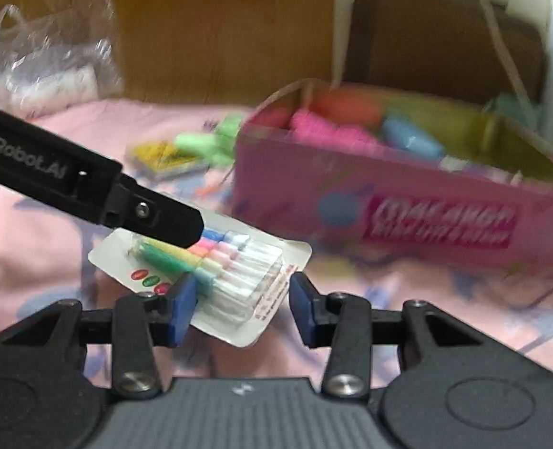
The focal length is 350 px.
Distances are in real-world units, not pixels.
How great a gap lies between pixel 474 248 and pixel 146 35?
1.927 feet

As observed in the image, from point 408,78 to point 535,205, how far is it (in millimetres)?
377

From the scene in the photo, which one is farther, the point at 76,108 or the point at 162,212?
the point at 76,108

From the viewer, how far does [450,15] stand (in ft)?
1.449

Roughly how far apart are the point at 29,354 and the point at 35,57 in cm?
60.8

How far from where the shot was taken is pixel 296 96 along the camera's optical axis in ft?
1.527

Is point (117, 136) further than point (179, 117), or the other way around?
point (179, 117)

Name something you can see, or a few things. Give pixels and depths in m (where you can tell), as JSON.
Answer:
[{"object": "green cloth", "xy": [201, 142], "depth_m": 0.342}, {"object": "open pink tin box", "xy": [415, 214], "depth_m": 0.226}, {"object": "crinkled clear plastic bag", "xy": [53, 66]}, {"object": "yellow card pack", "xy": [158, 157], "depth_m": 0.339}]

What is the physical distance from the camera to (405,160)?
21.2 cm

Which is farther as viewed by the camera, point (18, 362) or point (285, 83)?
point (285, 83)

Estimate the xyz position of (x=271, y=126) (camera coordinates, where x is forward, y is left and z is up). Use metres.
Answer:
(0.354, 0.004, 0.099)

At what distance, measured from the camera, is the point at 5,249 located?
195 millimetres

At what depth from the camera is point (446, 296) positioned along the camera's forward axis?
200mm

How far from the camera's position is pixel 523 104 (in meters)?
0.456

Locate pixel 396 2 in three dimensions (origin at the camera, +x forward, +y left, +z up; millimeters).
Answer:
(448, -195, 332)

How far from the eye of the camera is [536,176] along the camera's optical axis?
317 millimetres

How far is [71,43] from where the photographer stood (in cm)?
53.6

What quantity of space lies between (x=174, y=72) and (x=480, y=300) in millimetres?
571
